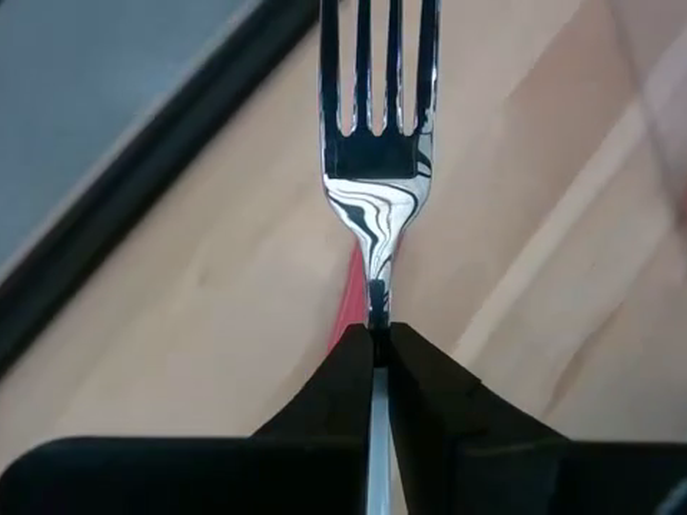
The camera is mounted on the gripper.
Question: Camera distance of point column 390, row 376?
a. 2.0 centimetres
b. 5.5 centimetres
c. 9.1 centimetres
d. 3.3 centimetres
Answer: c

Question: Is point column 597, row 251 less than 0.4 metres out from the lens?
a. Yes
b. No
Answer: a

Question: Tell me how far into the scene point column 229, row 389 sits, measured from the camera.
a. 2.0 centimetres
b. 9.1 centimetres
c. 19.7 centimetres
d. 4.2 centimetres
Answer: c

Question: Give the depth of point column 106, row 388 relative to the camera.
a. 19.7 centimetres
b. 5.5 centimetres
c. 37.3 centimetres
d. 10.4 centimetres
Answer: a

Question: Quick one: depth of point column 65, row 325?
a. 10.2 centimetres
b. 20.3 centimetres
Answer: b

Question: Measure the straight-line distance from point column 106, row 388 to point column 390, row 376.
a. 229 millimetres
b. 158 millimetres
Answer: b

